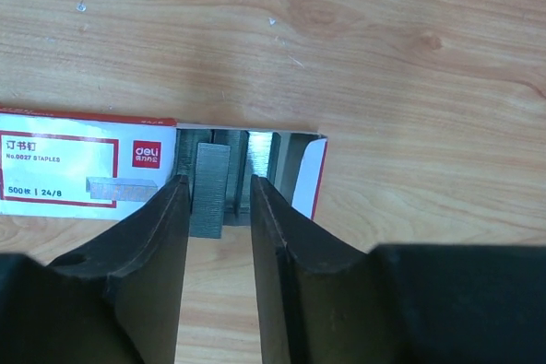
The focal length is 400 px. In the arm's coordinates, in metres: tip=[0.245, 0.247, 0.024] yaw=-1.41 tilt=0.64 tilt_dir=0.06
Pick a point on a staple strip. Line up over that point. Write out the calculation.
Staple strip: pixel (210, 199)
Going straight down, the gripper lands at: (203, 184)
Offset right in the image ≈ 0.002 m
Offset up in the image ≈ -0.006 m
Image right, in the arm's axes = (cos(yaw), sin(yaw)) = (cos(-1.41), sin(-1.41)) = (0.160, -0.987)
Image up, in the arm's axes = (-sin(yaw), cos(yaw)) = (0.987, 0.160)
Move = offset right × image right + offset up × image up = 0.002 × (0.160, -0.987) + (-0.006) × (0.987, 0.160) = (-0.006, -0.003) m
New position = tip + move = (0.245, 0.247) + (-0.006, -0.003) = (0.239, 0.244) m
Length of the move = √((-0.006)² + (-0.003)²) = 0.007 m
Lined up before moving (within 0.02 m)? 0.007 < 0.02, so yes
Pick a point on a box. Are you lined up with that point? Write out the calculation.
Box: pixel (64, 165)
Going straight down, the gripper lands at: (203, 184)
Offset right in the image ≈ -0.051 m
Offset up in the image ≈ 0.011 m
Image right, in the arm's axes = (cos(yaw), sin(yaw)) = (cos(-1.41), sin(-1.41)) = (0.160, -0.987)
Image up, in the arm's axes = (-sin(yaw), cos(yaw)) = (0.987, 0.160)
Move = offset right × image right + offset up × image up = -0.051 × (0.160, -0.987) + 0.011 × (0.987, 0.160) = (0.003, 0.052) m
New position = tip + move = (0.245, 0.247) + (0.003, 0.052) = (0.248, 0.299) m
Length of the move = √(0.003² + 0.052²) = 0.052 m
Lined up (within 0.02 m)? 0.052 ≥ 0.02, so no
